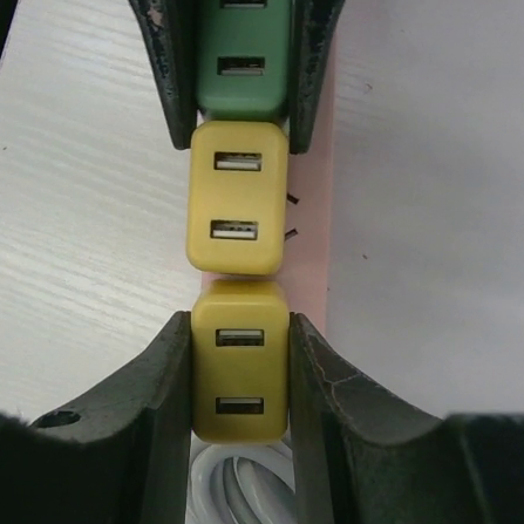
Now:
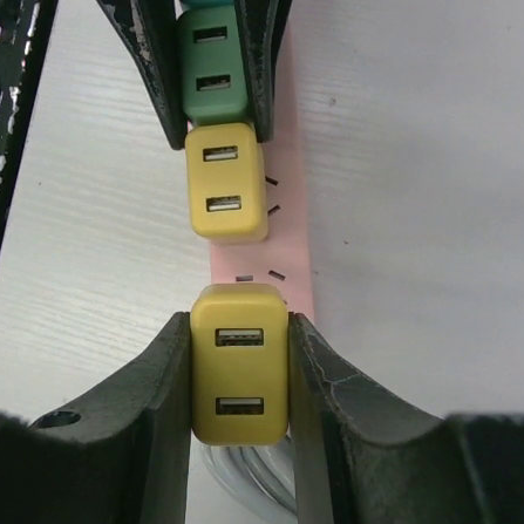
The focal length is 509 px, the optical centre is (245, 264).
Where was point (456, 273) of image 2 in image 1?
[485, 304]
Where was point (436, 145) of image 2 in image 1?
[481, 155]
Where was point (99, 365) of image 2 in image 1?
[63, 372]
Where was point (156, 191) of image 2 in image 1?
[148, 173]
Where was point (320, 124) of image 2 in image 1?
[351, 114]
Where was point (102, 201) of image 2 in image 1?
[81, 177]
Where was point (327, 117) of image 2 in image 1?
[360, 107]
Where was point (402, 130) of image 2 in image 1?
[445, 132]
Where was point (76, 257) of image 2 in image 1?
[44, 242]
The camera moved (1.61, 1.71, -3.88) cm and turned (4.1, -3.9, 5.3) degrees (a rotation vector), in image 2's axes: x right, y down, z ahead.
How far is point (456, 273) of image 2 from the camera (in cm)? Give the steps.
In image 1: (485, 304)
Lens distortion: small
Without the rotation = (485, 304) rotated by (-4.1, 3.9, -5.3) degrees = (535, 318)
Disparity in x = 535 - 456 = 79 px
Pixels from centre = 535 - 245 = 290 px
Depth = (focal length * move right - pixels from centre * move ahead) / disparity = (509 * 1.61 - 290 * (-3.88)) / 79 = (819.49 - (-1125.2)) / 79 = 1944.69 / 79 = 24.6 cm
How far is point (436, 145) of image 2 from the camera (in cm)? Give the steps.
In image 1: (481, 155)
Lens distortion: small
Without the rotation = (481, 155) rotated by (-4.1, 3.9, -5.3) degrees = (511, 166)
Disparity in x = 511 - 436 = 75 px
Pixels from centre = 511 - 245 = 266 px
Depth = (focal length * move right - pixels from centre * move ahead) / disparity = (509 * 1.61 - 266 * (-3.88)) / 75 = (819.49 - (-1032.08)) / 75 = 1851.57 / 75 = 24.7 cm
